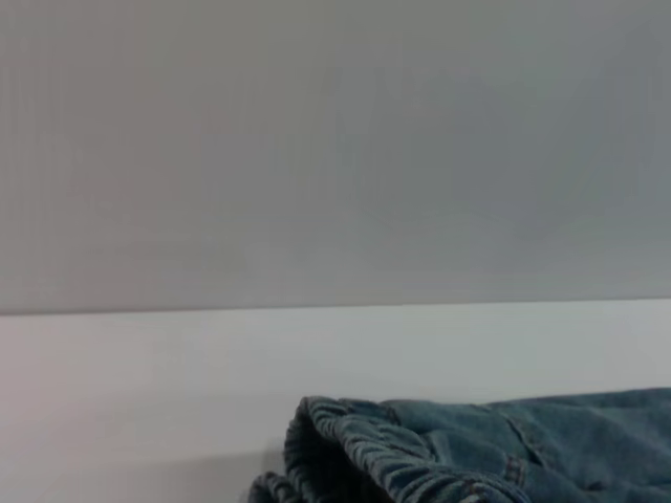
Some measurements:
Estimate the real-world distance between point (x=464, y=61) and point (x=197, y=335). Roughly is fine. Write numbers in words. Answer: two hundred nineteen millimetres
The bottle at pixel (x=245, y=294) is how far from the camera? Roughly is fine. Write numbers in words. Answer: can't see any bottle
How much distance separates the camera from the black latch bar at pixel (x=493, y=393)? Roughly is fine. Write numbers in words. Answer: can't see any black latch bar
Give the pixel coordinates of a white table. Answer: (x=136, y=377)
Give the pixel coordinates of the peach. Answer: not found
